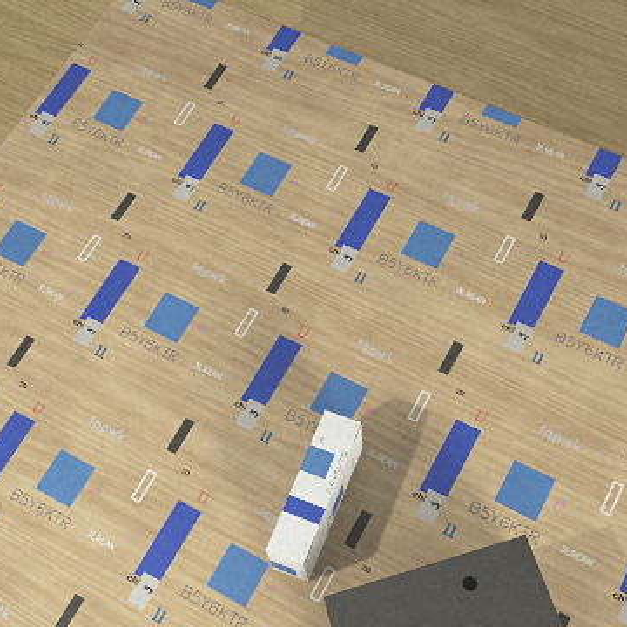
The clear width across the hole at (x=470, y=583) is 1.2 cm.
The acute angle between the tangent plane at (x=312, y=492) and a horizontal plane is 0°.
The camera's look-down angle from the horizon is 63°.
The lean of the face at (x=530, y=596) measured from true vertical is 90°.
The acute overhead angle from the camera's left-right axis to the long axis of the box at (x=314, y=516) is 68°.
